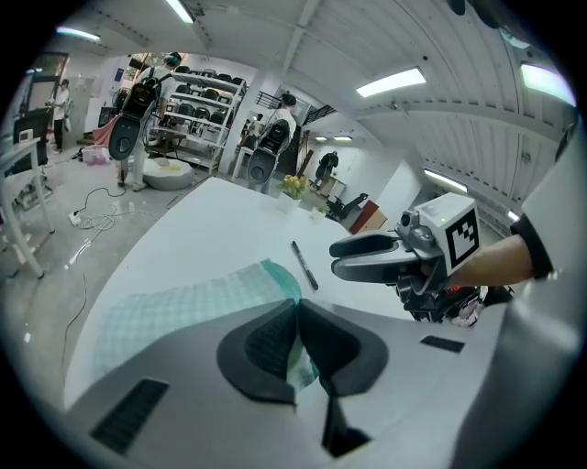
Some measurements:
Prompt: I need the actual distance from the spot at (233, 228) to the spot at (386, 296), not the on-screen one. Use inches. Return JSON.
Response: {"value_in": 19.4}

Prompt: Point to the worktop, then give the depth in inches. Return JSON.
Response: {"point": [211, 229], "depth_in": 10.8}

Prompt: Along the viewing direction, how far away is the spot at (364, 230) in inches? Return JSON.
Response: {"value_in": 132.7}

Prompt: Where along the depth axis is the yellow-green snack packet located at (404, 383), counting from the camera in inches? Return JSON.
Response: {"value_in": null}

